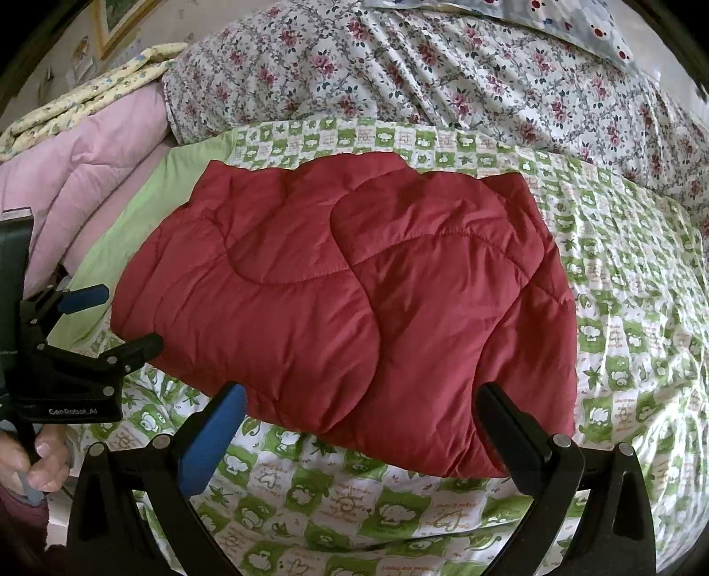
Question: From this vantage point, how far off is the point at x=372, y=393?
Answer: about 5.8 inches

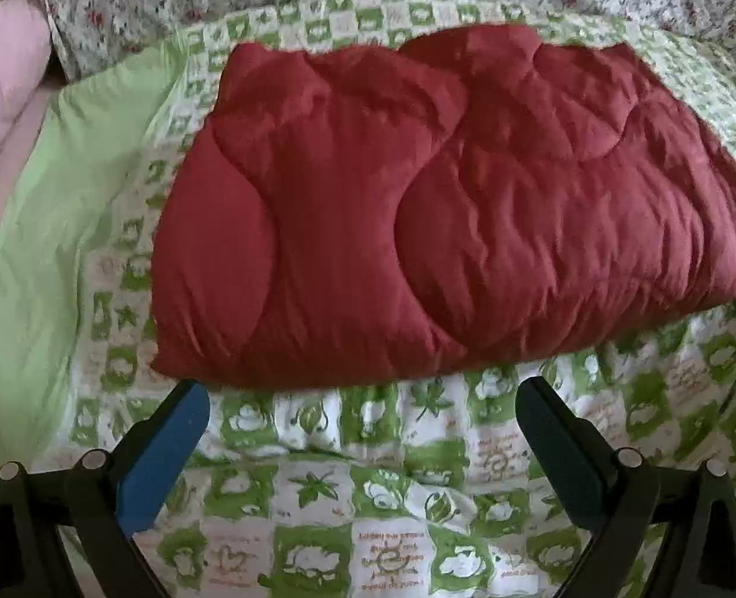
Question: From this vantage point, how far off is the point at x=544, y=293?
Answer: about 5.9 inches

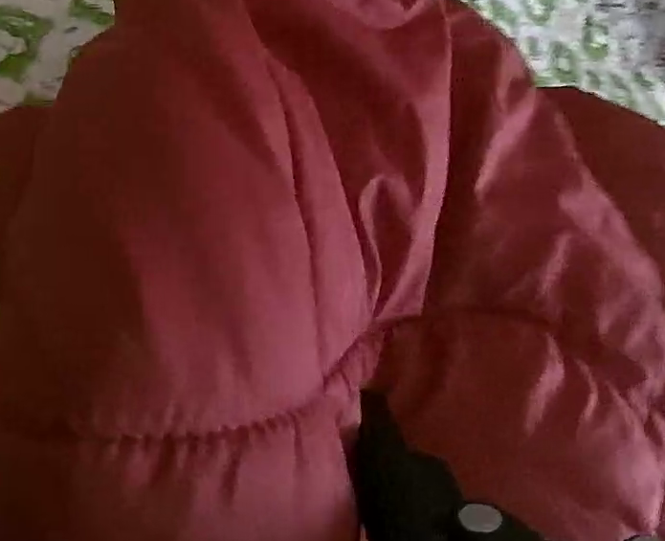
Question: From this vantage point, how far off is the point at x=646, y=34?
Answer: about 20.2 inches

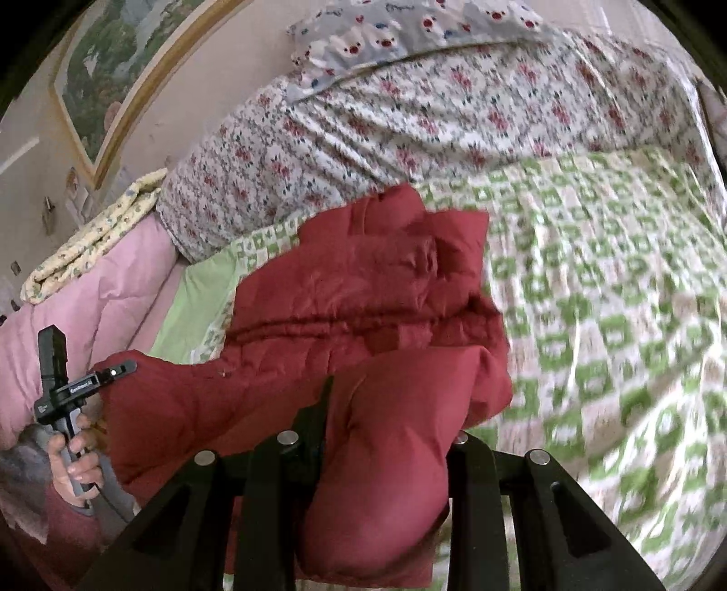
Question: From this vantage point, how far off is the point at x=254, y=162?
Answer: about 21.7 inches

